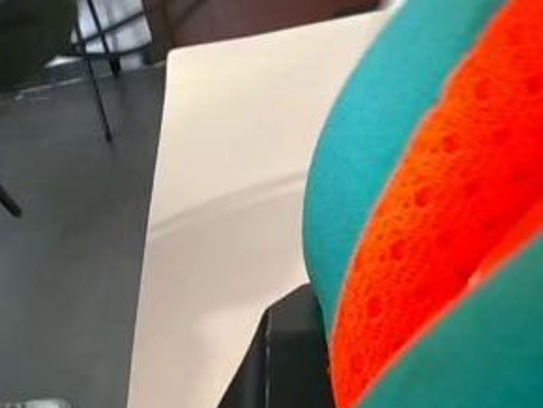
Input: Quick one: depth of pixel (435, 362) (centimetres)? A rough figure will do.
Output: 6
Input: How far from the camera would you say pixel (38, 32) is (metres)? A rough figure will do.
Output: 0.36
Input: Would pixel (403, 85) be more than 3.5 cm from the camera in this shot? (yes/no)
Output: yes
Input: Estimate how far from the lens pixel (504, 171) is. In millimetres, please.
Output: 60
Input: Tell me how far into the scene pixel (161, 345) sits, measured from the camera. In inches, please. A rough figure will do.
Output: 15
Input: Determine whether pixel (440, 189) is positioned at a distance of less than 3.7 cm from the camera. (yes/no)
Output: no
